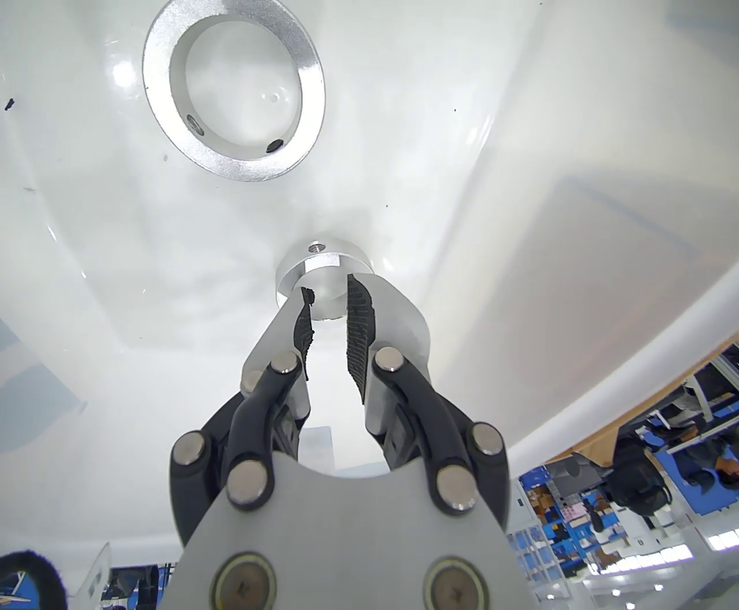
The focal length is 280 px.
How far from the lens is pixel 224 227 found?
0.393 ft

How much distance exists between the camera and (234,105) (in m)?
0.091

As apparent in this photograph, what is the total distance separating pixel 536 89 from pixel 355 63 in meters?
0.074

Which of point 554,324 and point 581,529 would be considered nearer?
point 554,324

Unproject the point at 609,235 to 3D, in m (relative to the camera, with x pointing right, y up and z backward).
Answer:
(0.118, 0.030, -0.122)

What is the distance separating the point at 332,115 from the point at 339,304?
0.081 m

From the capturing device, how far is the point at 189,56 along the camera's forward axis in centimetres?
8.0

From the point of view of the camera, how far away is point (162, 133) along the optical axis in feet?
0.302

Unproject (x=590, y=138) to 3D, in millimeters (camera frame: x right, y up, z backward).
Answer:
(111, 77, -122)

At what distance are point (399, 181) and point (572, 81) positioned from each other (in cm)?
8.2

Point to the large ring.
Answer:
(164,98)

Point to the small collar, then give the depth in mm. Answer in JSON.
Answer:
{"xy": [323, 263], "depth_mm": 128}

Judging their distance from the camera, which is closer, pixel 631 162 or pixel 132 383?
pixel 631 162

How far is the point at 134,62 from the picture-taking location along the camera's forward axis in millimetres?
77

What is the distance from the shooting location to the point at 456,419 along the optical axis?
0.251 ft

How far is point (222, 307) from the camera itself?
0.492ft

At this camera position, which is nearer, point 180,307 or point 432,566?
point 432,566

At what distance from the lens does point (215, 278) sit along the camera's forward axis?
13.7 centimetres

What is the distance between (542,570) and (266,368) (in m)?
5.229
